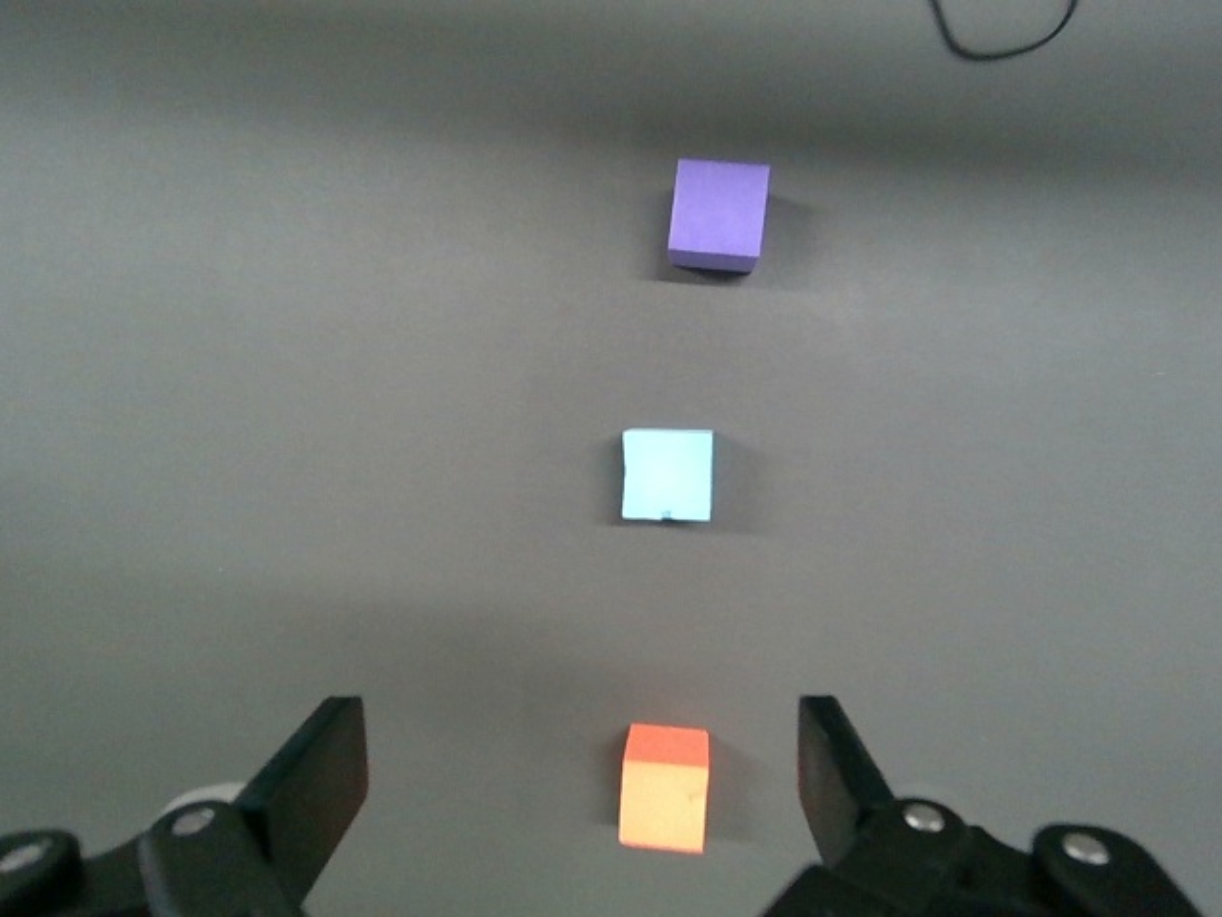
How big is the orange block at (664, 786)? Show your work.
Real size: about 8.5 cm
Endpoints: (659, 849), (669, 727)
Apparent size = sqrt((669 - 659)^2 + (849 - 727)^2) = 122 px
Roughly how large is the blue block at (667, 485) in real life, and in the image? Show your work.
Real size: about 6.8 cm
Endpoints: (667, 428), (667, 522)
Apparent size = 522 - 428 = 94 px
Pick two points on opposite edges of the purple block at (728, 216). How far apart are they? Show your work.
Real size: about 6.1 cm
Endpoints: (672, 210), (763, 221)
Apparent size = sqrt((763 - 672)^2 + (221 - 210)^2) = 92 px
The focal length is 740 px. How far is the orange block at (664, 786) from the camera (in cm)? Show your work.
Distance from the camera = focal length * real size / apparent size = 740 * 8.5 / 122 = 51.6 cm
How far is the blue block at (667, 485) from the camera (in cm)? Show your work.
Distance from the camera = focal length * real size / apparent size = 740 * 6.8 / 94 = 53.5 cm
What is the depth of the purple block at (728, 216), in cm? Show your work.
Distance from the camera = focal length * real size / apparent size = 740 * 6.1 / 92 = 49.1 cm
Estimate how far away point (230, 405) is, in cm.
59.9
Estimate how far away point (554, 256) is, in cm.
56.4
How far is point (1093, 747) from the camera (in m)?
0.545
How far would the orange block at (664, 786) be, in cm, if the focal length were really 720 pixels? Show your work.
Distance from the camera = focal length * real size / apparent size = 720 * 8.5 / 122 = 50.2 cm
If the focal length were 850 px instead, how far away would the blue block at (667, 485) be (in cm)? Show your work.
Distance from the camera = focal length * real size / apparent size = 850 * 6.8 / 94 = 61.5 cm
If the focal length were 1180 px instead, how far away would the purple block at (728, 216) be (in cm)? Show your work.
Distance from the camera = focal length * real size / apparent size = 1180 * 6.1 / 92 = 78.2 cm
